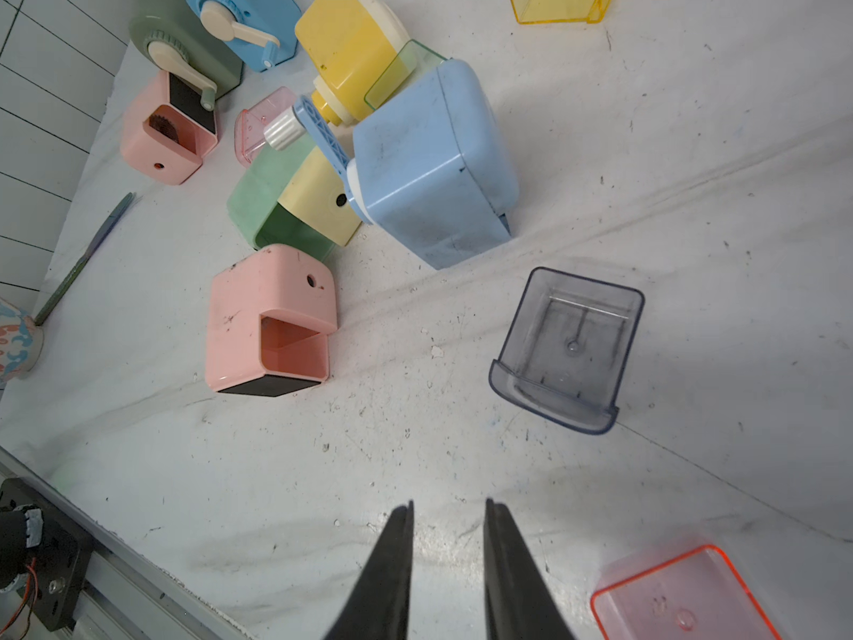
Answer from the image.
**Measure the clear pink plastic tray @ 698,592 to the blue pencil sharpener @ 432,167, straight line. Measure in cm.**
19.2 cm

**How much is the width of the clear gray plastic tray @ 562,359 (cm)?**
5.8 cm

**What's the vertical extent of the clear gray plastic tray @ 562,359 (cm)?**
1.5 cm

